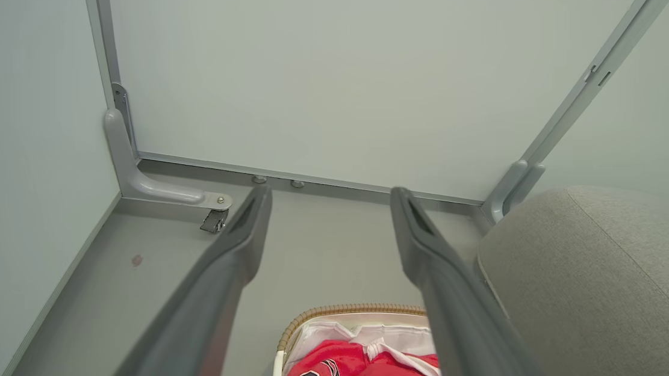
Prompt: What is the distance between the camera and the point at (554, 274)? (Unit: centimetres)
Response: 46.4 centimetres

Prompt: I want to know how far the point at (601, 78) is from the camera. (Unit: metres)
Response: 0.657 metres

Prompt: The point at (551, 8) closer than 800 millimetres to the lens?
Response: yes

